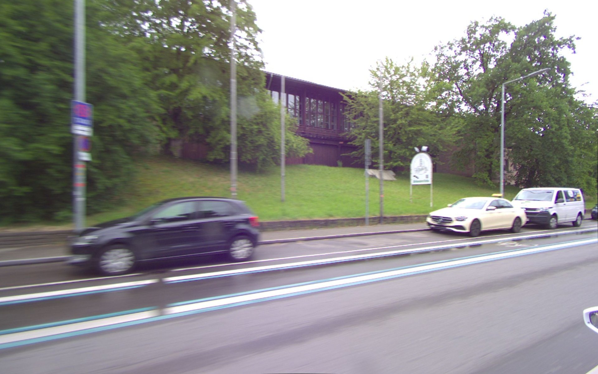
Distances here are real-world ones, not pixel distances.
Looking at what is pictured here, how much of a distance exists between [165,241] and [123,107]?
557 cm

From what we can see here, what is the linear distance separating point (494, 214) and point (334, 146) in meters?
25.7

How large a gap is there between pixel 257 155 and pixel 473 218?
13.5m

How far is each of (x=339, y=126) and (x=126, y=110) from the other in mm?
34904

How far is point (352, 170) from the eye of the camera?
1115 inches

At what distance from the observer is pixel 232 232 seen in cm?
709

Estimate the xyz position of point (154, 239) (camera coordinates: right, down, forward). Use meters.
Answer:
(-2.92, 0.95, 6.08)

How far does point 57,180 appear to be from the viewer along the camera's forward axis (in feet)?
32.1

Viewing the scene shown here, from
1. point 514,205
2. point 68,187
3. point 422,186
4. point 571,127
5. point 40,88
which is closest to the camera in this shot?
point 40,88

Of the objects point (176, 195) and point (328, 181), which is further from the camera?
point (328, 181)

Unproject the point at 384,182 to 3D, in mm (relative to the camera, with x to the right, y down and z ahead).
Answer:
(7077, -571, 26095)

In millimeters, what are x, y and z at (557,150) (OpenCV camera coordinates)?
(23317, -3428, 27897)

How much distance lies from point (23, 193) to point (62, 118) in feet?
8.27

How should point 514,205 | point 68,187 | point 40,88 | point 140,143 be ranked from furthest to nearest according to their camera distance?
point 514,205 → point 140,143 → point 68,187 → point 40,88

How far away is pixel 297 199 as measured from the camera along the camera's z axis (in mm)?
16011

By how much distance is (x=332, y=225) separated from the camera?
12.6 meters

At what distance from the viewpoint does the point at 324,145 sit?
3630 centimetres

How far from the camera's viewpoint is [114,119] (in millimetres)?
9182

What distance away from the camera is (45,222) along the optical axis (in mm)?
9056

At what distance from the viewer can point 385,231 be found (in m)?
11.8

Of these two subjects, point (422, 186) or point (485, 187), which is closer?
point (422, 186)

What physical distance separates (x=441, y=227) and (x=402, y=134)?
1748 cm

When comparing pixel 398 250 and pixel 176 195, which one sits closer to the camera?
pixel 398 250
